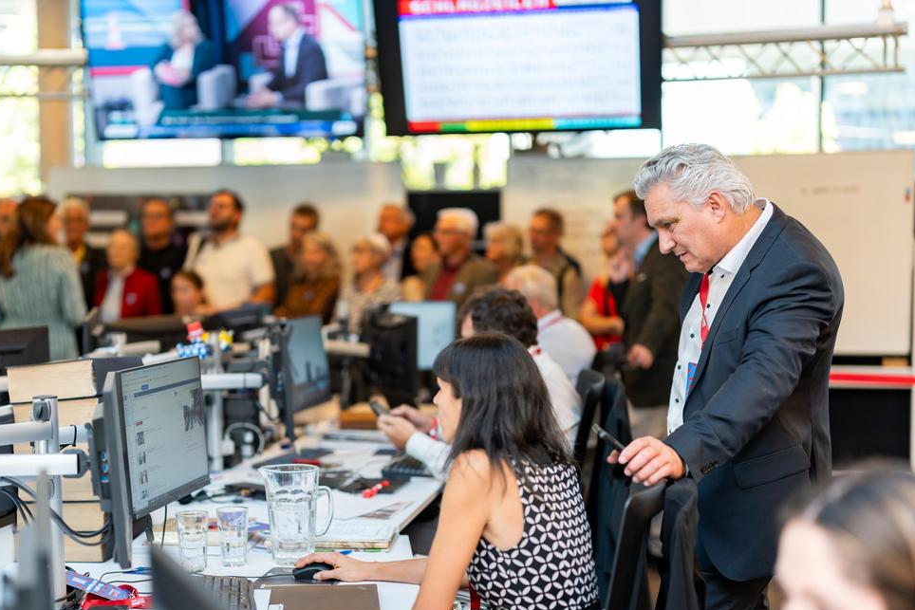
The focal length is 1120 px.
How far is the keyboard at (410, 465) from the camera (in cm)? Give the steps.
Edges: (381, 474), (432, 472)
Physical span ~ 16.5 cm
Span in pixels = sqrt((432 - 381)**2 + (474 - 472)**2) = 51 px
Depth = focal length * physical span / span in pixels = 1120 * 16.5 / 51 = 362.4 cm
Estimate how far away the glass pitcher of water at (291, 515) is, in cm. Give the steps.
Edges: (291, 463), (291, 566)
Physical span ~ 24.2 cm
Span in pixels = 566 - 463 = 103 px
Depth = focal length * physical span / span in pixels = 1120 * 24.2 / 103 = 263.1 cm
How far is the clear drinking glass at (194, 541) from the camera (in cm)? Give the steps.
Edges: (191, 510), (195, 573)
Physical span ~ 14.2 cm
Span in pixels = sqrt((195 - 191)**2 + (573 - 510)**2) = 63 px
Depth = focal length * physical span / span in pixels = 1120 * 14.2 / 63 = 252.4 cm
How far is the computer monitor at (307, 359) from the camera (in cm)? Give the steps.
Edges: (303, 317), (310, 408)
Physical span ~ 35.3 cm
Span in pixels = sqrt((310 - 303)**2 + (408 - 317)**2) = 91 px
Depth = focal length * physical span / span in pixels = 1120 * 35.3 / 91 = 434.5 cm
